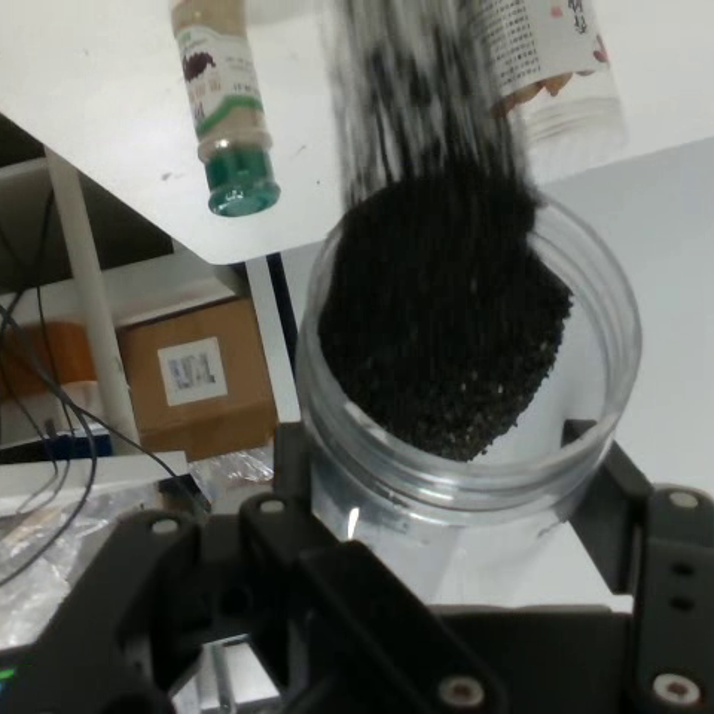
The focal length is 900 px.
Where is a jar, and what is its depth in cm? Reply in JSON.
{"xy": [220, 81], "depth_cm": 44.1}
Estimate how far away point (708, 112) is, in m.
0.81
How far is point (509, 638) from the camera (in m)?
0.11
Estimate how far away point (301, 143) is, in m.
0.66
